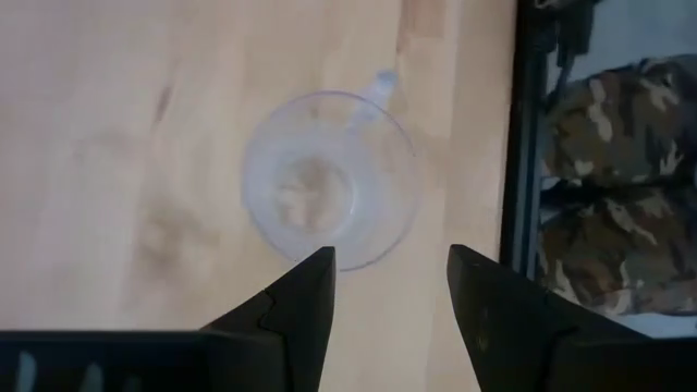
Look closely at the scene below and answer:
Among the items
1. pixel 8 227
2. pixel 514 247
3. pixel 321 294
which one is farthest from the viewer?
pixel 514 247

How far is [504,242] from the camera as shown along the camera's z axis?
9.88 inches

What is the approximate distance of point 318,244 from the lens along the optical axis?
0.716 ft

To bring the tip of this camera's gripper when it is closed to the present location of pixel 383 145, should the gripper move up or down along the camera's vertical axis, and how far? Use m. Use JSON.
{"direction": "up", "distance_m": 0.055}

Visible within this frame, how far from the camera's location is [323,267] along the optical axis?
9.1 centimetres

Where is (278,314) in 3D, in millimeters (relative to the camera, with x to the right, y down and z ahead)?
(-14, 21, 65)

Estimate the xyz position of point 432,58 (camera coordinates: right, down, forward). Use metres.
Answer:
(0.057, -0.099, 0.246)

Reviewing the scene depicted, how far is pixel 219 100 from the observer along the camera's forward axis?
8.23 inches

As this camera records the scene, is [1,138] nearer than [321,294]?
No

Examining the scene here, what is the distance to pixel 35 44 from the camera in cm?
18.8

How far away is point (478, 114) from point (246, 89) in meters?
0.160

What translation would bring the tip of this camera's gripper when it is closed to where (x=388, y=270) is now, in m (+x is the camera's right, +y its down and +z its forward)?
(0.014, 0.027, 0.119)

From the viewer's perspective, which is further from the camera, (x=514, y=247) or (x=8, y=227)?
(x=514, y=247)

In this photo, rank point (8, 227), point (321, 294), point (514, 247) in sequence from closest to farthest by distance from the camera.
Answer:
point (321, 294) → point (8, 227) → point (514, 247)

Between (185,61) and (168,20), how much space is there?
2.6cm

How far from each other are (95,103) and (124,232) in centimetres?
7.3

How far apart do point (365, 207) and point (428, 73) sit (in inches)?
4.11

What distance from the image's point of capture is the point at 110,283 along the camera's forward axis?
189 millimetres

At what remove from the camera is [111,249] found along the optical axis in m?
0.191

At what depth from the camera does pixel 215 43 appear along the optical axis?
210 millimetres

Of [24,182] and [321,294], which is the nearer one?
[321,294]

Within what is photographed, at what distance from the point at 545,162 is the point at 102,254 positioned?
0.961ft

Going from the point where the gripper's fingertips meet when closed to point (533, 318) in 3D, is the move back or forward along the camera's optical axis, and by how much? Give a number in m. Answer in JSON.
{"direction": "back", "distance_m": 0.048}

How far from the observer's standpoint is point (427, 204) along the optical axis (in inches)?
9.39

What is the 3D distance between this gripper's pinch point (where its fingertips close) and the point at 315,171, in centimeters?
12.2

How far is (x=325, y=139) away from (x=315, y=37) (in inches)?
2.63

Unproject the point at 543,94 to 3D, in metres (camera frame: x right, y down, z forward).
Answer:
(0.145, -0.080, 0.264)
